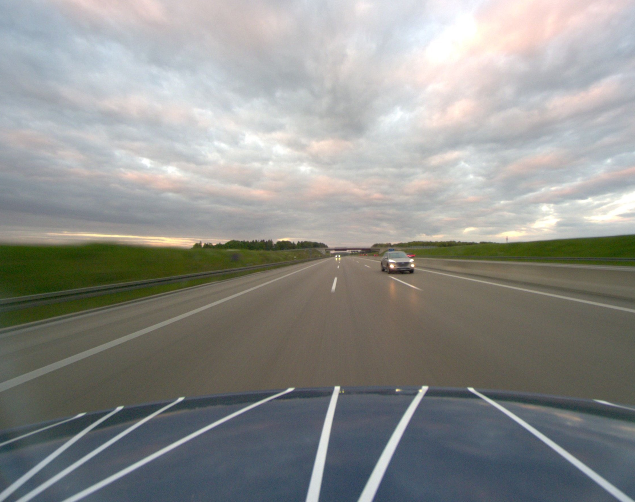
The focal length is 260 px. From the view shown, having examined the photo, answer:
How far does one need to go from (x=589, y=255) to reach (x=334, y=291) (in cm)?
3672

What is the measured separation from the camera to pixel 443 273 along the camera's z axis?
1730cm

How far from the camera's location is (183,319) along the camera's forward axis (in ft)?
24.5

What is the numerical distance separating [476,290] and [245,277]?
15929 millimetres

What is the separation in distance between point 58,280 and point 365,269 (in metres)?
20.4

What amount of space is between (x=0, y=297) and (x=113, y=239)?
676cm

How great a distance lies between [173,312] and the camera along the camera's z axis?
851 cm

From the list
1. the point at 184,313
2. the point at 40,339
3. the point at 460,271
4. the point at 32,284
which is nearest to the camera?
the point at 40,339

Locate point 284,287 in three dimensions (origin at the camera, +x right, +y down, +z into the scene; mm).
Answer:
(-1625, 1906, 13557)

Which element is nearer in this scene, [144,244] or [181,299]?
[181,299]

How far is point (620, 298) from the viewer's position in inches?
264

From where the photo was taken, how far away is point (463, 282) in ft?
41.7

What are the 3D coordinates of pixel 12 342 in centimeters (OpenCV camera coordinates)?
(-646, 196, 607)

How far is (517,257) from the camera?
118 ft

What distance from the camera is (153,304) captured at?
1034cm

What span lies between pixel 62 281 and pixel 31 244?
237 cm

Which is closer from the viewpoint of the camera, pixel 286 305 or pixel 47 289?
pixel 286 305

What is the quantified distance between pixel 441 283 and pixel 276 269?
21.5 metres

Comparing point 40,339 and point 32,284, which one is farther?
point 32,284

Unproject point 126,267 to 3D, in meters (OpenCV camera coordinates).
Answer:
(-9.65, 0.86, 14.13)

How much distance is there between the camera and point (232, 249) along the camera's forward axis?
31867mm

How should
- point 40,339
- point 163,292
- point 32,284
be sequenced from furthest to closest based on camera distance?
1. point 163,292
2. point 32,284
3. point 40,339

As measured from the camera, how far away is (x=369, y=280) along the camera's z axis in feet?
49.7
